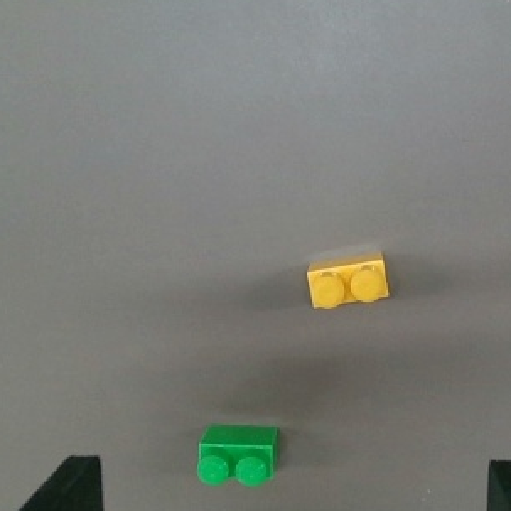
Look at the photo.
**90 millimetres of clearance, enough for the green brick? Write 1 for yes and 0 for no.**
1

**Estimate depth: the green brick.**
548 millimetres

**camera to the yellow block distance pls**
512 millimetres

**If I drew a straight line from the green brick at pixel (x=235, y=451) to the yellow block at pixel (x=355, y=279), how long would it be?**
182 millimetres

